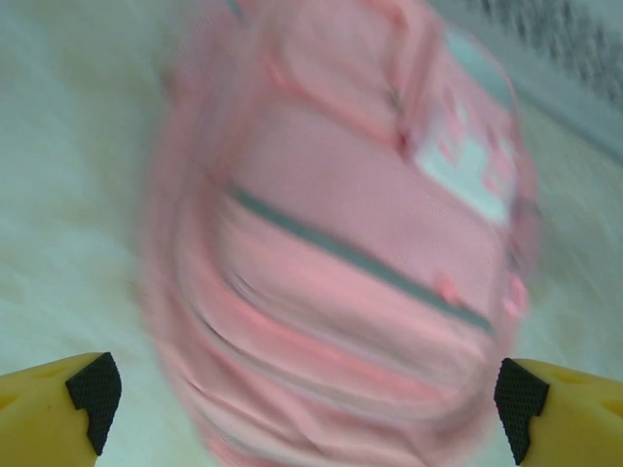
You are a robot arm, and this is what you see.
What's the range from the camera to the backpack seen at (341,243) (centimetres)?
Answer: 26.2
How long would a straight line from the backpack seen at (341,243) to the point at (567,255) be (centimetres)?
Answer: 39.9
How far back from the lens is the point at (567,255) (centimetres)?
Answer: 49.9
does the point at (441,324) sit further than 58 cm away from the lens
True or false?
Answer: False
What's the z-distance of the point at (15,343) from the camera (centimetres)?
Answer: 25.4
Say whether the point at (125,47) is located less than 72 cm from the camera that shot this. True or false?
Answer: True
